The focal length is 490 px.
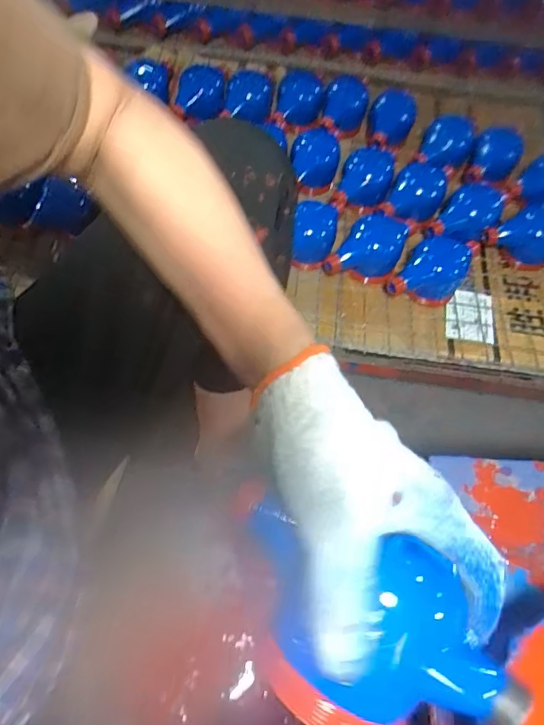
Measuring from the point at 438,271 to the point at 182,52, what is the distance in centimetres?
76.6

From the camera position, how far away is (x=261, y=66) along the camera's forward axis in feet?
3.40

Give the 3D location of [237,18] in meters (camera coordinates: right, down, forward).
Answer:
(-0.075, -0.745, 1.060)

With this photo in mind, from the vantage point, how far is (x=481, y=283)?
76.2cm

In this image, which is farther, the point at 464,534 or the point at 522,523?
the point at 522,523

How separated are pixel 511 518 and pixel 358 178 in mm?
559

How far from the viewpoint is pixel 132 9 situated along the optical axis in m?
1.06

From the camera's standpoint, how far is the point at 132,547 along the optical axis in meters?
0.67

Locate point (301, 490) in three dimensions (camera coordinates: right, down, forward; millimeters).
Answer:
(13, 57, 217)

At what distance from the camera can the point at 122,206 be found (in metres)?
0.30

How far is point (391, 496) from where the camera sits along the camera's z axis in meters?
0.22

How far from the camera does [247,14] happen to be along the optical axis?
3.386 ft

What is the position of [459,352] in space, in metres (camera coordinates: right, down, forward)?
(0.266, -0.015, 0.697)

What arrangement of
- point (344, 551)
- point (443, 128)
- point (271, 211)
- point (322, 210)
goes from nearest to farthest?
point (344, 551), point (271, 211), point (322, 210), point (443, 128)

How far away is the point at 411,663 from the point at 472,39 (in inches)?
44.90

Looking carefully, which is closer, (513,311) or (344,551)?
(344,551)

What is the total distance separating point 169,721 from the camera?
56.5 cm

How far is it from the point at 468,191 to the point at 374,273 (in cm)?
19.7

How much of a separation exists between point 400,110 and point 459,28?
0.913ft

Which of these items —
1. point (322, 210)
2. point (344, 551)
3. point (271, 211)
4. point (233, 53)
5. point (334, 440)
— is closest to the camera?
point (344, 551)

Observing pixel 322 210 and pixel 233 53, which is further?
pixel 233 53

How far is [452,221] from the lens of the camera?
0.76m

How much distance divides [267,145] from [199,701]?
0.61 metres
